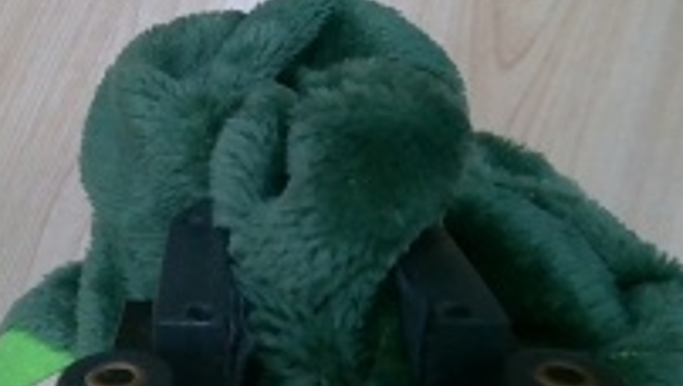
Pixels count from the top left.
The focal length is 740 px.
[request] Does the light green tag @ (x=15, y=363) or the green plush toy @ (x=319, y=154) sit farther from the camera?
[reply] the light green tag
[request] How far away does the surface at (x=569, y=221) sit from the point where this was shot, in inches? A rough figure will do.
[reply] about 4 in
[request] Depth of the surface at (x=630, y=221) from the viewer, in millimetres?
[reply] about 248 mm
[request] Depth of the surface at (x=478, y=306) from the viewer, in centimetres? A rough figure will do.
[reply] about 8 cm
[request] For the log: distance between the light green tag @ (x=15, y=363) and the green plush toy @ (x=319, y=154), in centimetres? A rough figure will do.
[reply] about 6 cm
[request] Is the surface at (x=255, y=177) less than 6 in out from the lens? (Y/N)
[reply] Y
